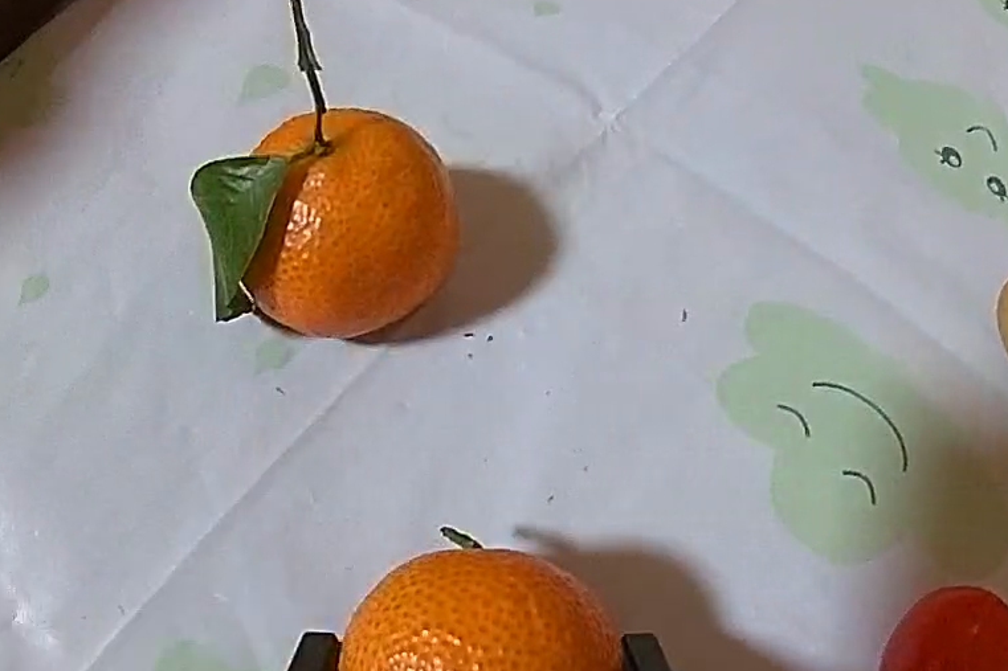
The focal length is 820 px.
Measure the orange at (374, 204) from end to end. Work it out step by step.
Actual size ≈ 3.9 cm
Opposite edges: (320, 335), (408, 126)
Size in pixels = √((408 - 320)² + (335 - 126)²) = 227 px
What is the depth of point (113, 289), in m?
0.156
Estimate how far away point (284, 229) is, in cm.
12.6
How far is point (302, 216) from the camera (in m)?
0.125
